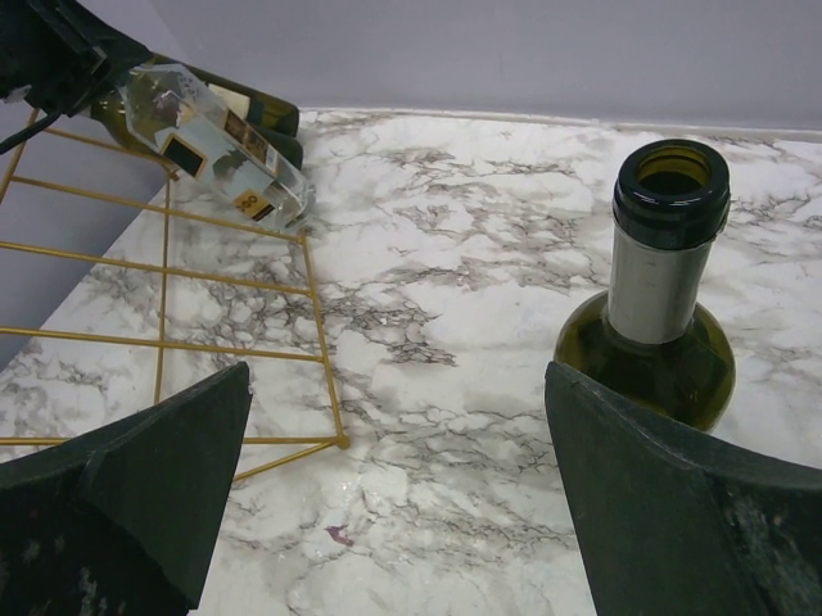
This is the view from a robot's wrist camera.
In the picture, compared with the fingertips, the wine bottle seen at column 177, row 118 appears higher.
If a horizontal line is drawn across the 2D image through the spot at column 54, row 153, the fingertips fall below it.
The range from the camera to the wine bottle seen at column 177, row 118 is 47 cm.
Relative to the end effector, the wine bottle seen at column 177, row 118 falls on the left.
